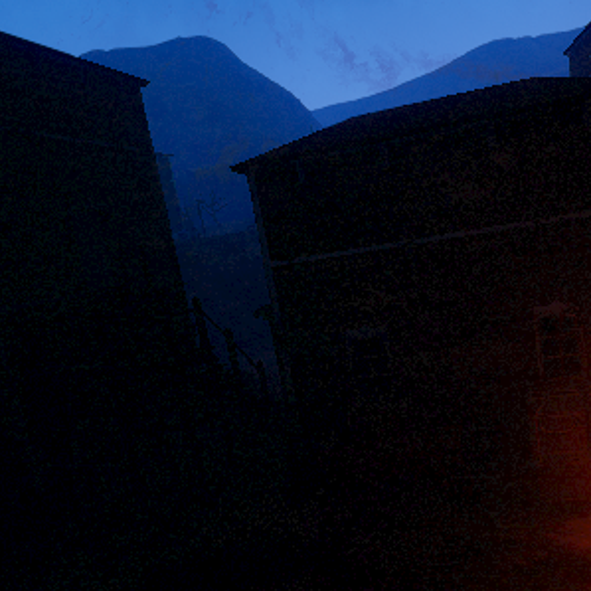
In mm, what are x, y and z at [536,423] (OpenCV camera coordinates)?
(4291, 2295, 10501)

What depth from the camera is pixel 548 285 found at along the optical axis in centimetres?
1221

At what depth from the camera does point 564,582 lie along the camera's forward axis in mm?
8308

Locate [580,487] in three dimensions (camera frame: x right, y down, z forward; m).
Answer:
(5.11, 3.44, 10.42)

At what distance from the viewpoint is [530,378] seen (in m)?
12.5

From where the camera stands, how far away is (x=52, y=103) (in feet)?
58.0

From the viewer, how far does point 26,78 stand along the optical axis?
670 inches

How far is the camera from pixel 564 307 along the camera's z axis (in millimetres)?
12116

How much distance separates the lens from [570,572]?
28.0 ft

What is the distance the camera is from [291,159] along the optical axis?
13533 millimetres

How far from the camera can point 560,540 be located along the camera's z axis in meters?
9.42

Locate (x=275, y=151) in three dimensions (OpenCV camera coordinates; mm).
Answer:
(-289, -2976, 14180)
